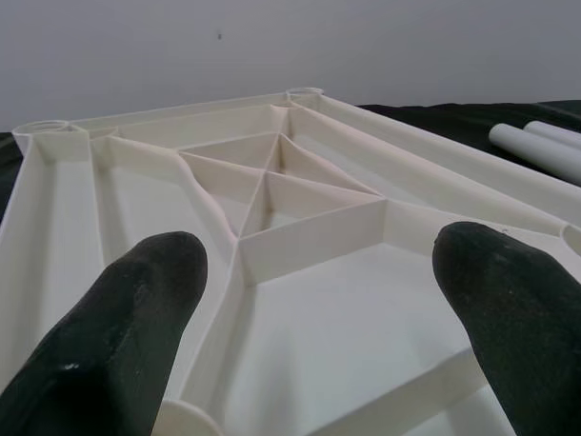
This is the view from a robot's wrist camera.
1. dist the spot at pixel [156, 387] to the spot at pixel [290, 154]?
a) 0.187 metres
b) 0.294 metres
b
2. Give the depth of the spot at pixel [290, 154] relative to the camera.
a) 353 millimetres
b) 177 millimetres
a
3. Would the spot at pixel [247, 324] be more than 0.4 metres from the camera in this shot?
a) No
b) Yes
a
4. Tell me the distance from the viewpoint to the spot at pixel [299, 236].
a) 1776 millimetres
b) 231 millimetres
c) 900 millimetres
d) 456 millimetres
b
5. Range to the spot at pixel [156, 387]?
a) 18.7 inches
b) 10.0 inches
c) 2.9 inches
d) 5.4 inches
c
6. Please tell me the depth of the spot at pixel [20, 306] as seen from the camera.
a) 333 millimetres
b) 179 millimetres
b
